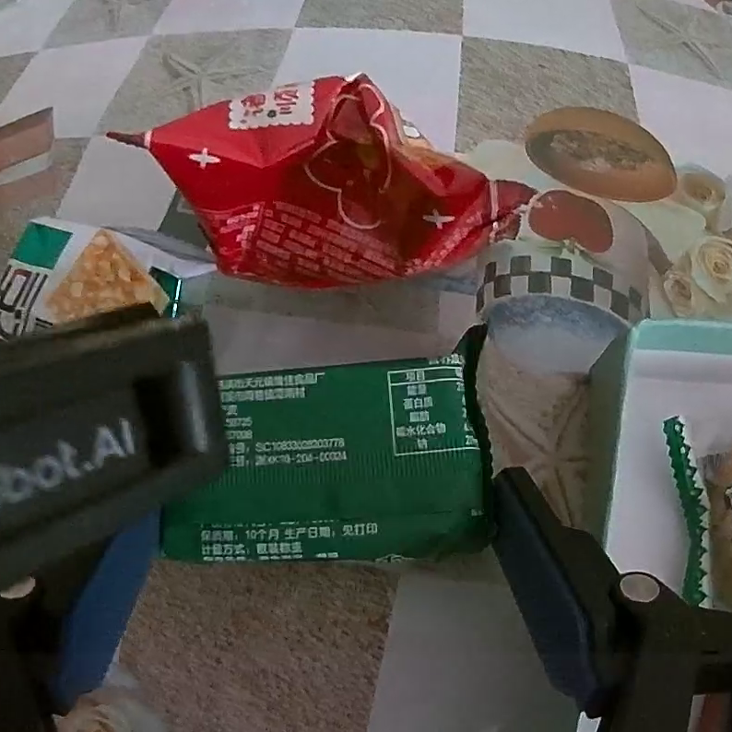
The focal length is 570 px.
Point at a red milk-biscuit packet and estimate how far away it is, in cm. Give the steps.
Position in the image: (308, 185)
Edges: (307, 83), (342, 285)
Size in the image = sqrt((342 - 307)^2 + (285 - 83)^2) = 205 px
True size: about 4.3 cm
Depth = focal length * true size / size in the image = 570 * 4.3 / 205 = 12.0 cm
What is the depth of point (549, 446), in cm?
13.4
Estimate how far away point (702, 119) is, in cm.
16.8
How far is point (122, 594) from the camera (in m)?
0.08
